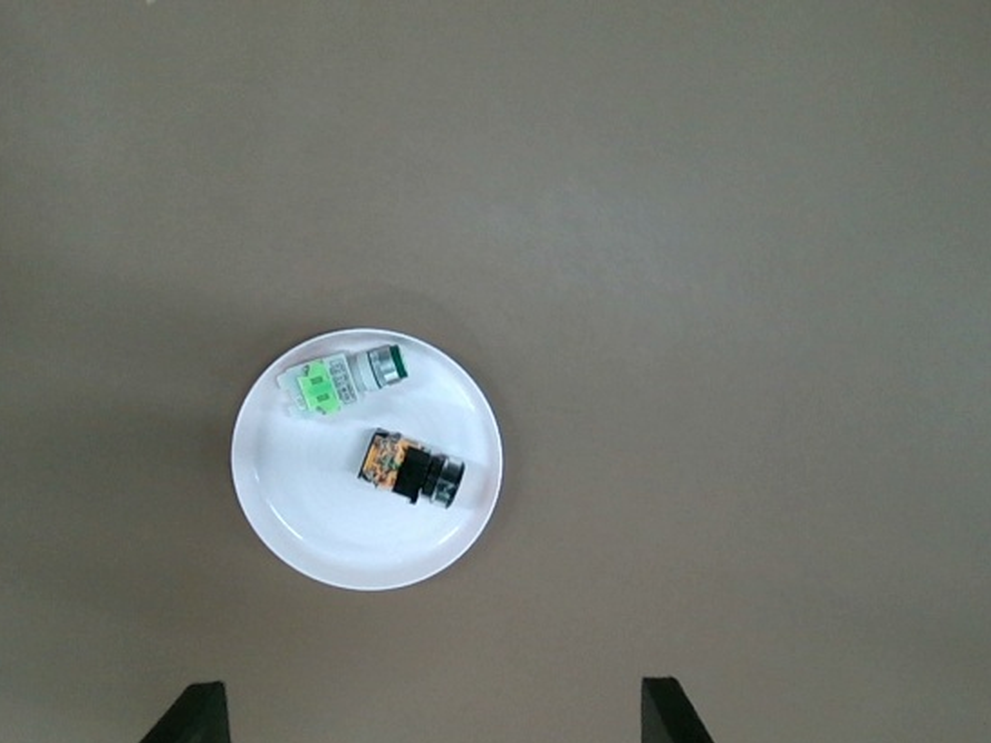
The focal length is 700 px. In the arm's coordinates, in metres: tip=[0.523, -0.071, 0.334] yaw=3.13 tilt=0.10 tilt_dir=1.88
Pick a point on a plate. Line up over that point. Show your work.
Plate: pixel (354, 535)
Going straight down, the gripper lands at: (445, 424)
Gap right in the picture: about -0.067 m
Gap up in the picture: about -0.081 m
Picture right, in the arm's axes = (cos(yaw), sin(yaw)) = (cos(3.13), sin(3.13)) = (-1.000, 0.012)
Picture up, in the arm's axes = (-sin(yaw), cos(yaw)) = (-0.012, -1.000)
Move = gap right * picture right + gap up * picture up = -0.067 * (-1.000, 0.012) + (-0.081) * (-0.012, -1.000) = (0.068, 0.080) m
Goal = tip + move = (0.523, -0.071) + (0.068, 0.080) = (0.591, 0.009) m
Distance to move = sqrt(0.068^2 + 0.080^2) = 0.105 m
Lined up already (within 0.02 m)? 0.105 >= 0.02, so no
